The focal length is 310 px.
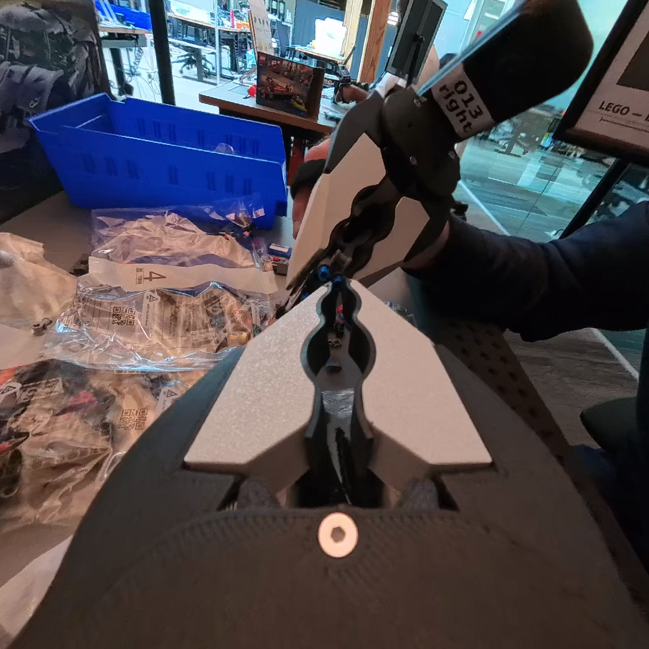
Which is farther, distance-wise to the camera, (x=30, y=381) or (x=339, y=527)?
(x=30, y=381)

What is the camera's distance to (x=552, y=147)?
3.72 metres

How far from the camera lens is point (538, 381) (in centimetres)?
138.9

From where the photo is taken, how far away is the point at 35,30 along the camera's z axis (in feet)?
1.26

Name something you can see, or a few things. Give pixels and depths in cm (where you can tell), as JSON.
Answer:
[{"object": "blue bin", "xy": [161, 163], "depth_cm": 40.1}, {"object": "small blue pin", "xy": [337, 279]}]

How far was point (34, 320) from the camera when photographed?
27.6 cm

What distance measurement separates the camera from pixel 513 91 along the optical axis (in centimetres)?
15.8

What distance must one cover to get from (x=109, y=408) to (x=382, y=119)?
264 mm

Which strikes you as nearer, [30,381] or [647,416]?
[30,381]

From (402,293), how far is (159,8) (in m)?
1.42

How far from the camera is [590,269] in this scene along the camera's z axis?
0.32m

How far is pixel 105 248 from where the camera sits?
33.8 cm

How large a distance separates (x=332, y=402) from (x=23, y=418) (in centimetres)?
20.6

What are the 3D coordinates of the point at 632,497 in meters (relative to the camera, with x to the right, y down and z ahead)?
(0.311, 0.173, 0.300)

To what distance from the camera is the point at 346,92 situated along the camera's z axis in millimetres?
1735

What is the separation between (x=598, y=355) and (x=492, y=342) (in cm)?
185.7

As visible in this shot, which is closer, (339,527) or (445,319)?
(339,527)

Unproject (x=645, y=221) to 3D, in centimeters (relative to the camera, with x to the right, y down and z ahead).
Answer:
(32.9, -10.6, 29.7)
